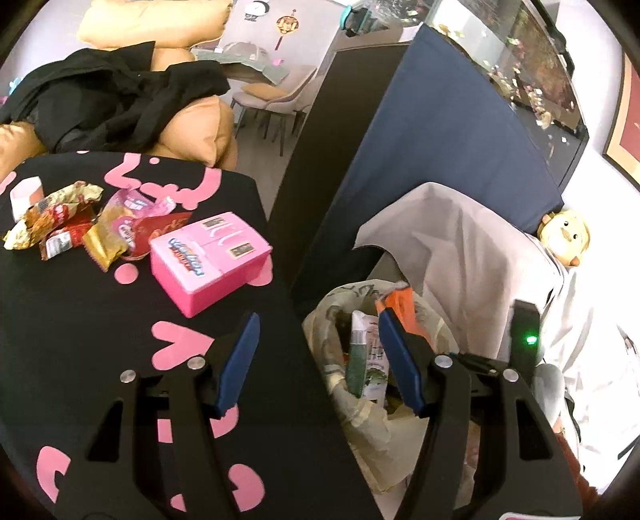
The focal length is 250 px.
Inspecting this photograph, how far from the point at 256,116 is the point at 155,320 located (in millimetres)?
3190

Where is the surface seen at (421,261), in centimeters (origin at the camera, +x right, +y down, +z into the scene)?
(18.9, 1.0, 41.8)

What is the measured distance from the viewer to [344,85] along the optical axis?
49.3cm

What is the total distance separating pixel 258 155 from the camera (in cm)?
201.2

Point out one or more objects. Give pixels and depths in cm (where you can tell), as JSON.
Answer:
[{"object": "pink box", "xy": [210, 260], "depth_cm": 20.8}, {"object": "green-and-white carton", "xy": [366, 355]}, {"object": "crumpled snack wrappers", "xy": [60, 223]}, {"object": "bench", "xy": [80, 320]}]

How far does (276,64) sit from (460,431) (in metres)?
2.582

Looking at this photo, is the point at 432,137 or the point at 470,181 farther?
the point at 470,181

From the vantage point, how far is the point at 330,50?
2.940 metres

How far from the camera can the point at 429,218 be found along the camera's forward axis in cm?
42.8

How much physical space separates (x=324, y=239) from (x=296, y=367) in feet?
1.080

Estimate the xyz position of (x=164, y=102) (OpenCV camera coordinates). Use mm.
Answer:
(-309, -310, 352)

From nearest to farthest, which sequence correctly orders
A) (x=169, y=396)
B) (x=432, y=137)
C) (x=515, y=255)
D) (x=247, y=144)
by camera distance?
(x=169, y=396)
(x=515, y=255)
(x=432, y=137)
(x=247, y=144)

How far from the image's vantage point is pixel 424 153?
0.412 metres

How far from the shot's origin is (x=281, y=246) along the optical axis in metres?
0.767

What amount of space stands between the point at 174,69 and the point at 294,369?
542 mm

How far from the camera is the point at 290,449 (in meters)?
0.153

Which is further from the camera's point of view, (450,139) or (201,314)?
(450,139)

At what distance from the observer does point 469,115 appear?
361mm
